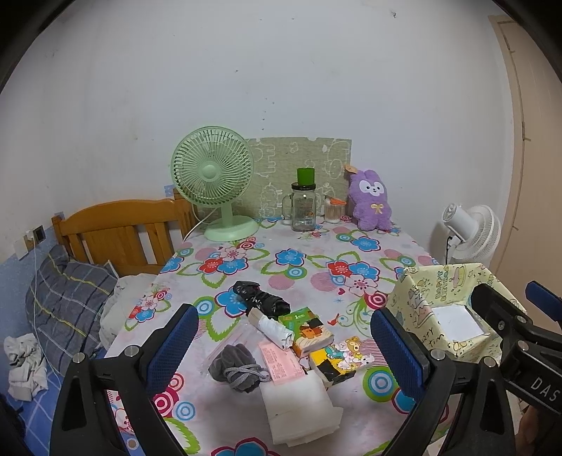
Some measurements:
<question>The spot at [335, 121] is how far from the white roll near [270, 328]? Measure in meters. Just the number.</question>
<answer>0.68</answer>
<question>What's the distance to the toothpick holder near [332, 210] from the camera position? Measure in meters. Just the number.</question>
<answer>0.70</answer>
<question>what is distance of the folded white cloth near [300, 410] to the camera
Measure in meters. Just the number.</question>
<answer>0.18</answer>
<question>In this picture, how far from the camera is the wooden headboard near [119, 231]? Measure in meters. Just the number.</question>
<answer>0.75</answer>
<question>Find the distance between the cartoon tissue pack near [339, 359] and the camera. Measure in meters. Just the number.</question>
<answer>0.25</answer>
<question>Are the camera and the green desk fan near [214, 174] separated by more than 0.32m? Write 1 for yes and 0 for no.</question>
<answer>1</answer>
